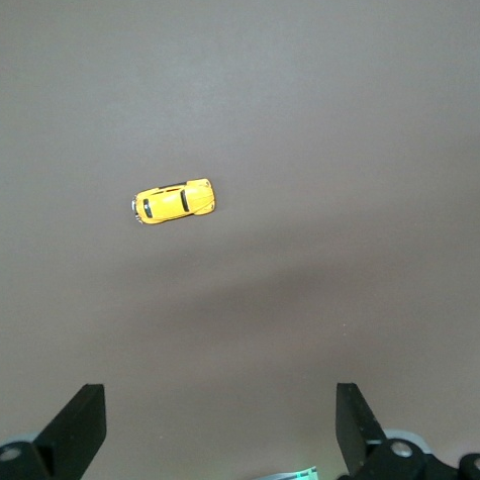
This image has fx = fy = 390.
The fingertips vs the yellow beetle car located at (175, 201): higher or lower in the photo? In the photo, the fingertips appear lower than the yellow beetle car located at (175, 201).
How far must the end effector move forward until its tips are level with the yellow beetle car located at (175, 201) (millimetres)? The yellow beetle car located at (175, 201) is 355 mm ahead.
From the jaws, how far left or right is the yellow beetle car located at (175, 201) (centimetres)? Something like 8.3 cm to the left.
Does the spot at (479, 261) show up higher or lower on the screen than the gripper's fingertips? In the image, the spot at (479, 261) appears higher than the gripper's fingertips.
